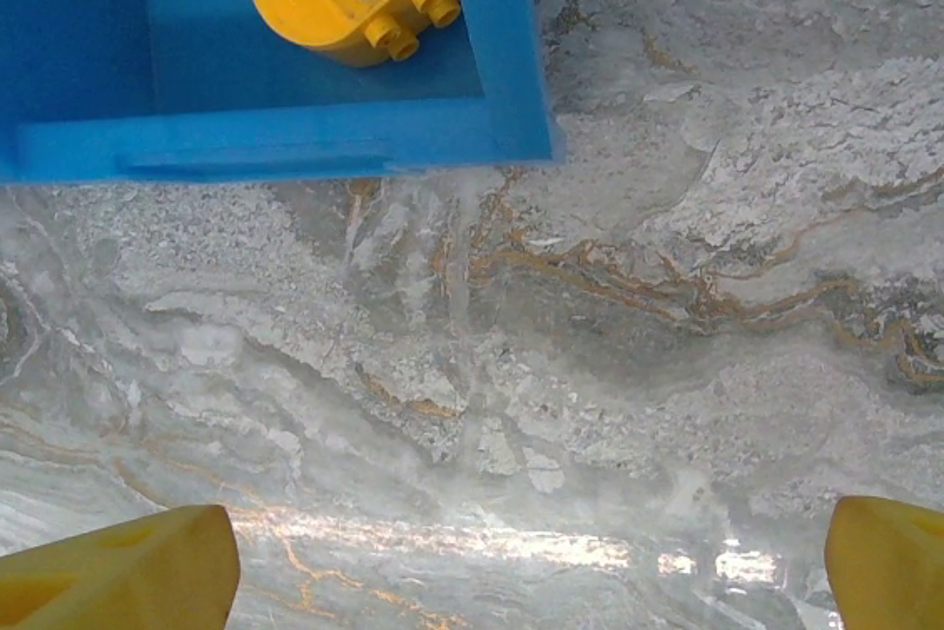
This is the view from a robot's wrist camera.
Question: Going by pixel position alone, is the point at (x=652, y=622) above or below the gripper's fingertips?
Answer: below

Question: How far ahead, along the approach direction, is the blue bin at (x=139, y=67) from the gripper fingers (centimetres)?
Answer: 15.0 cm

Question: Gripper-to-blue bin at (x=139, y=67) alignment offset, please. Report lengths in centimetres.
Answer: left by 12.5 cm, then up by 4.7 cm

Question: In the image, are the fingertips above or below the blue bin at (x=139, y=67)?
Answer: below

